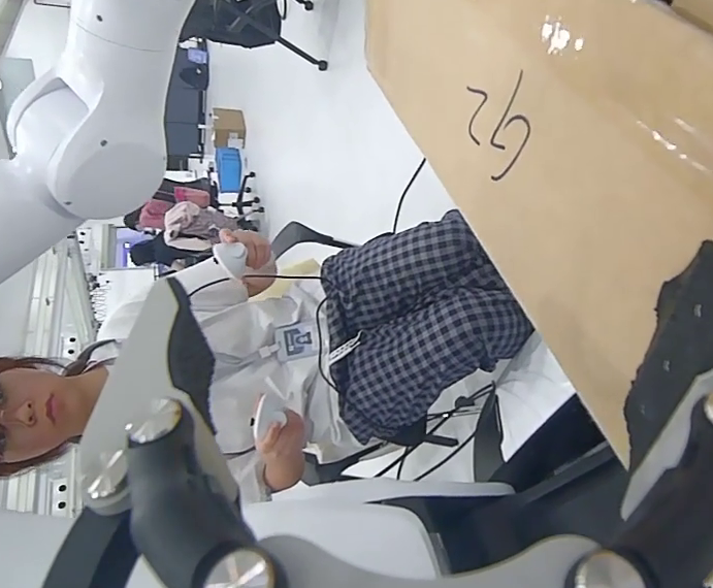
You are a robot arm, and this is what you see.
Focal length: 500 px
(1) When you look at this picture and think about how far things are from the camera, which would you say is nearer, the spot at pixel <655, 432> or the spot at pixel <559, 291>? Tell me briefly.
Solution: The nearer one is the spot at pixel <655, 432>.
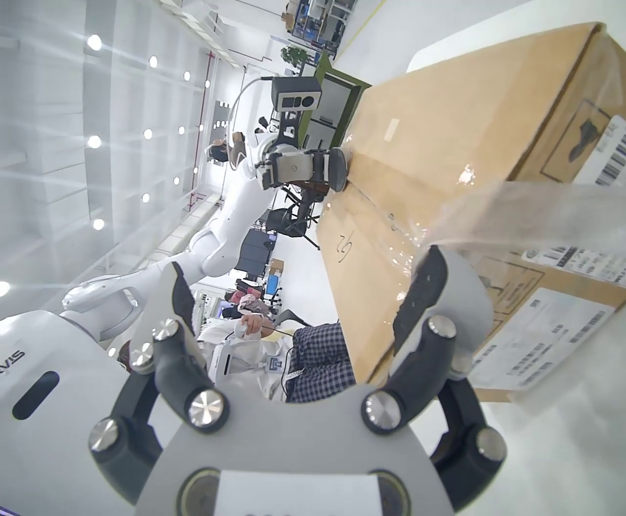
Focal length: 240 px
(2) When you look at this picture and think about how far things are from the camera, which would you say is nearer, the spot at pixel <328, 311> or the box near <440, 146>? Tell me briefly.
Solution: The nearer one is the box near <440, 146>.
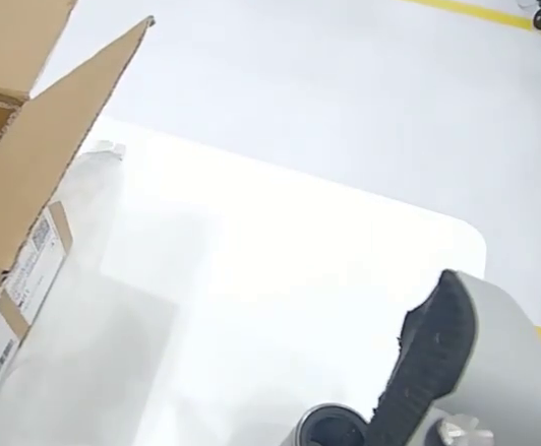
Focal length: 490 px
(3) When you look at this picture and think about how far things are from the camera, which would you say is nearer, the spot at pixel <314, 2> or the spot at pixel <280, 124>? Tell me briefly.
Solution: The nearer one is the spot at pixel <280, 124>.
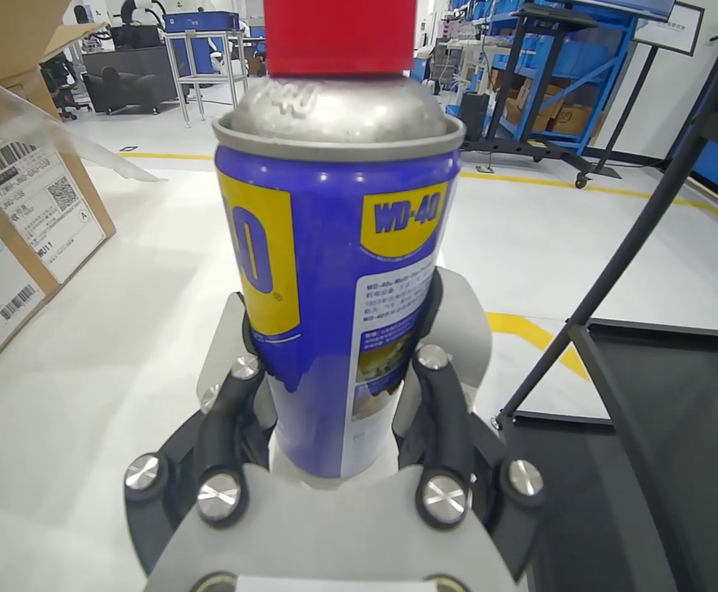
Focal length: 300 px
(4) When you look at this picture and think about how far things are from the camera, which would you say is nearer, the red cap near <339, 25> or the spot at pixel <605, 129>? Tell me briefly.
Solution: The nearer one is the red cap near <339, 25>.
